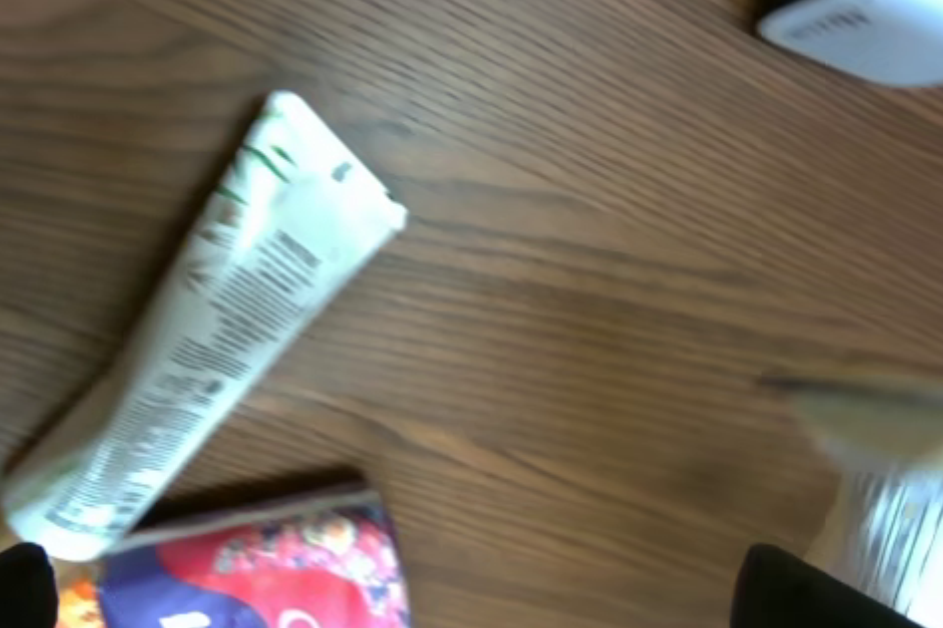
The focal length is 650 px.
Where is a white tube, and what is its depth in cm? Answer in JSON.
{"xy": [302, 218], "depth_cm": 23.3}
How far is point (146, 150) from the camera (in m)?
0.245
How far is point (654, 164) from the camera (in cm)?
28.3
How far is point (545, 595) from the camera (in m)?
0.354
